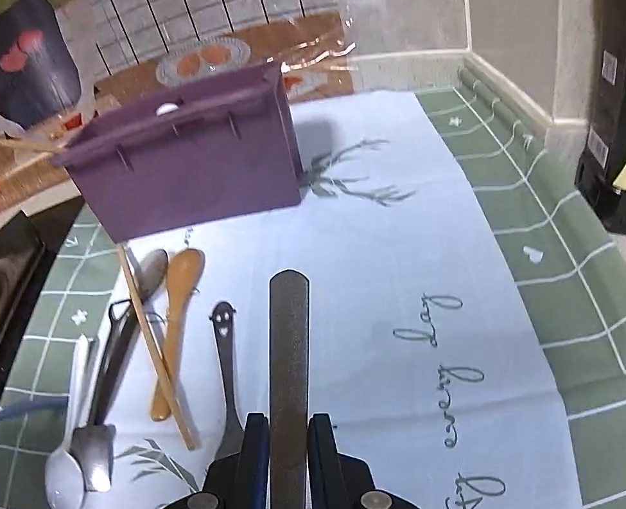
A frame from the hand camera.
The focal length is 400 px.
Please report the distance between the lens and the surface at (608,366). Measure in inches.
6.7 in
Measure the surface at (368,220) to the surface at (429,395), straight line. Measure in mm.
143 mm
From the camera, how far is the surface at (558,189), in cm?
24.9 cm
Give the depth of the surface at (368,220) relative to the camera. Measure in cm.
29.2 cm
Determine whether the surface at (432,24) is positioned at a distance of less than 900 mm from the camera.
yes
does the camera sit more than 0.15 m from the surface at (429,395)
yes
